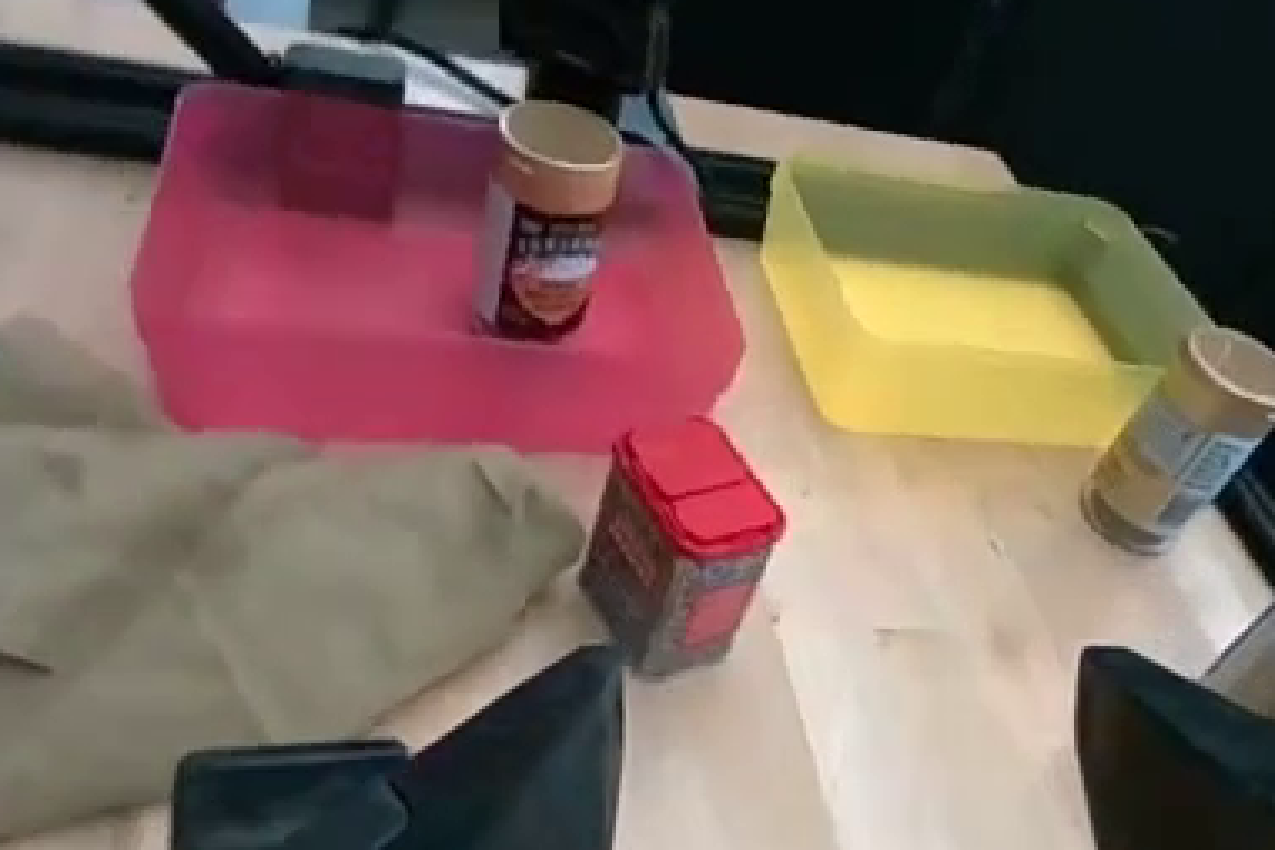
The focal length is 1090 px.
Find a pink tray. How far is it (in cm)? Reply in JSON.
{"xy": [423, 306], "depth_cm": 55.5}
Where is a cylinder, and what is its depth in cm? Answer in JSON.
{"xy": [547, 225], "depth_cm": 49.4}
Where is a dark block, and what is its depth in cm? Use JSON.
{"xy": [343, 152], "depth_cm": 56.0}
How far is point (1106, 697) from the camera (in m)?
0.10
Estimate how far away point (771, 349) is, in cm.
62.1
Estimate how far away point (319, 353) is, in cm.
43.6
